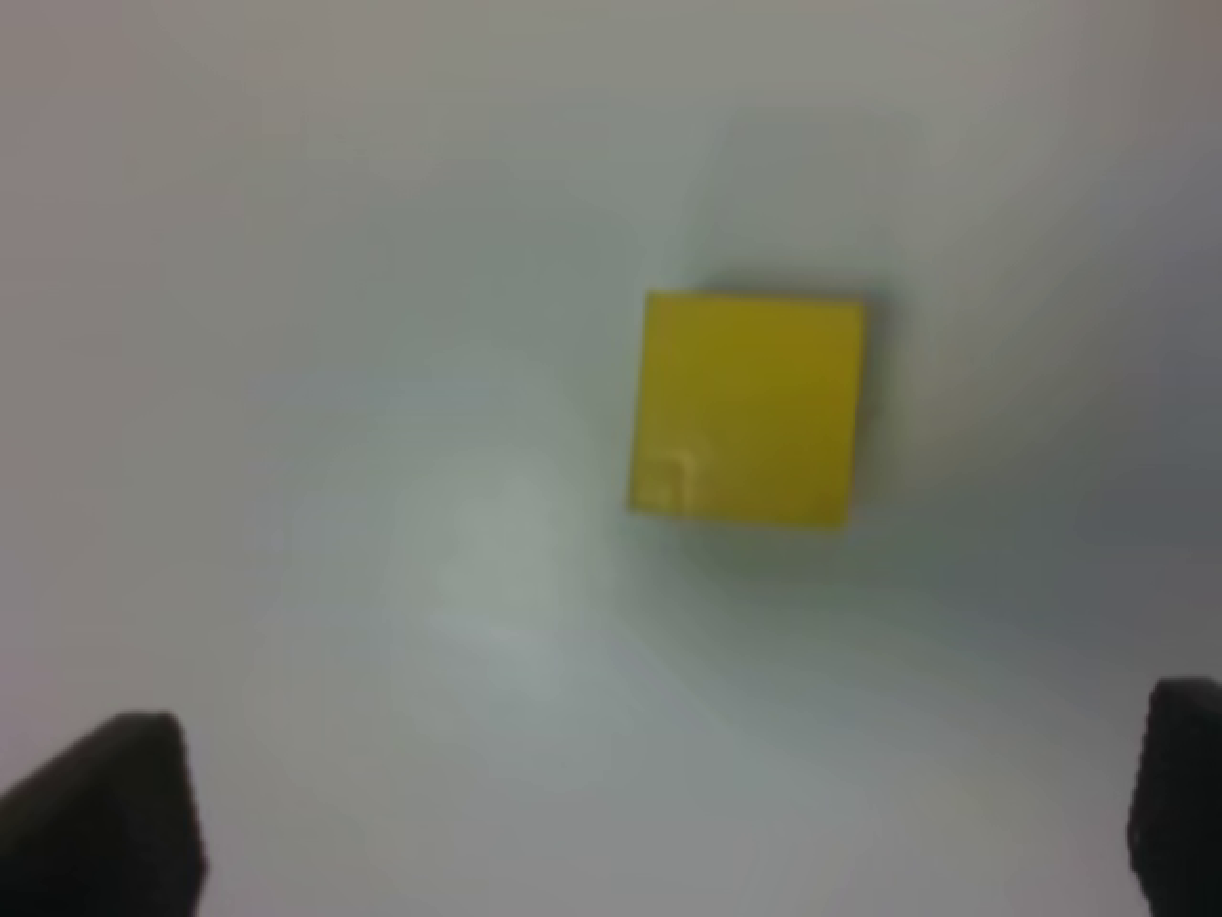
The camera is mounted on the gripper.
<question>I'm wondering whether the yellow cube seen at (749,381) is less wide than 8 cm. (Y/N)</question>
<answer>Y</answer>
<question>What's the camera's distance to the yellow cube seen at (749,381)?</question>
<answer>209 mm</answer>
